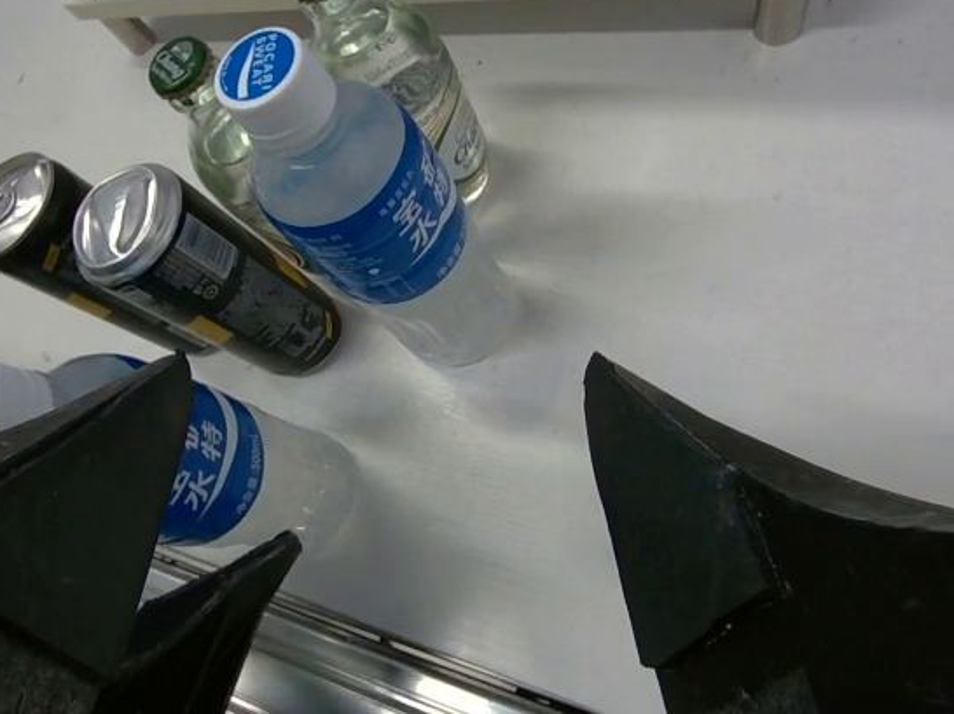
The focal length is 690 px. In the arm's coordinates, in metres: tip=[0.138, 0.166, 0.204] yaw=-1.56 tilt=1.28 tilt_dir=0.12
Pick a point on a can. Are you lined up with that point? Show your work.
Can: at (156, 241)
Going straight down, the gripper lands at: (546, 480)
Error right in the image ≈ -0.120 m
Error up in the image ≈ 0.079 m
Image right, in the arm's axes = (cos(yaw), sin(yaw)) = (cos(-1.56), sin(-1.56)) = (0.011, -1.000)
Image up, in the arm's axes = (-sin(yaw), cos(yaw)) = (1.000, 0.011)
Move = error right · image right + error up · image up = -0.120 · (0.011, -1.000) + 0.079 · (1.000, 0.011) = (0.078, 0.121) m
New position = tip + move = (0.138, 0.166) + (0.078, 0.121) = (0.216, 0.287) m
Length of the move = √(0.078² + 0.121²) = 0.144 m
Lined up (within 0.02 m)? 0.144 ≥ 0.02, so no
